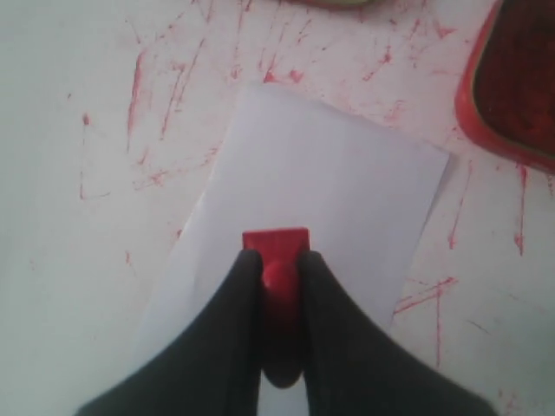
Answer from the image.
**Question:** What's the as-the-crow-flies distance from the spot at column 355, row 233 to the small red stamp at column 276, row 243?
(a) 9.6 cm (b) 5.3 cm
**Answer:** (a) 9.6 cm

**Question:** Is it more than 40 cm from the camera to the red ink tin at column 520, row 87?
(a) No (b) Yes
**Answer:** (a) No

**Question:** How far is the small red stamp at column 276, row 243 from where the picture was taken?
(a) 7.0 cm (b) 12.0 cm
**Answer:** (b) 12.0 cm

**Question:** Is the separation between the white paper at column 329, row 173 and the camera under 10 cm?
(a) Yes (b) No
**Answer:** (b) No

**Question:** how far is the red ink tin at column 520, row 87 from the spot at column 536, row 155 in real life
(a) 1.5 cm (b) 3.3 cm
**Answer:** (b) 3.3 cm

**Question:** What's the length of the vector from the spot at column 330, row 126 to the white paper at column 329, row 173?
(a) 2.5 cm (b) 1.2 cm (c) 0.6 cm
**Answer:** (a) 2.5 cm

**Question:** Kindly provide the distance between the spot at column 166, row 330 and the spot at column 28, row 211.
(a) 4.4 cm (b) 9.5 cm
**Answer:** (b) 9.5 cm

**Question:** which of the spot at column 401, row 372 and the spot at column 28, row 211 does the camera see from farther away
(a) the spot at column 28, row 211 (b) the spot at column 401, row 372
**Answer:** (a) the spot at column 28, row 211

